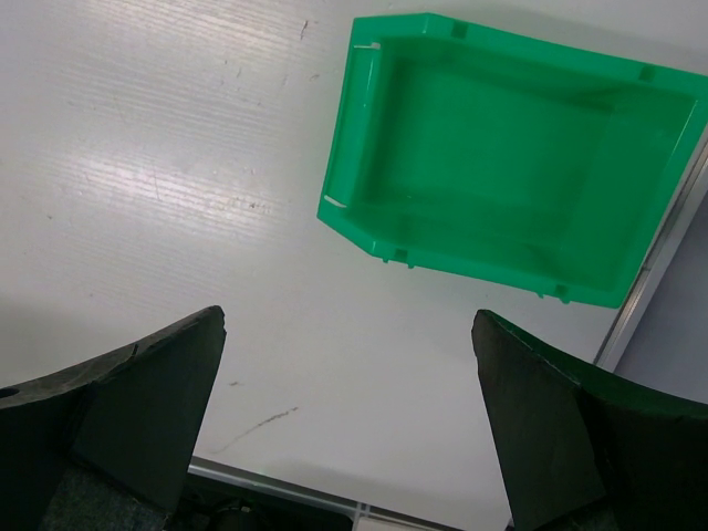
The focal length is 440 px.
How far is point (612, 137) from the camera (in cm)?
26.7
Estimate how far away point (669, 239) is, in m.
0.31
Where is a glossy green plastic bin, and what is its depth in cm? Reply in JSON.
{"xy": [502, 157], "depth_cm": 28.9}
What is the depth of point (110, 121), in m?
0.30
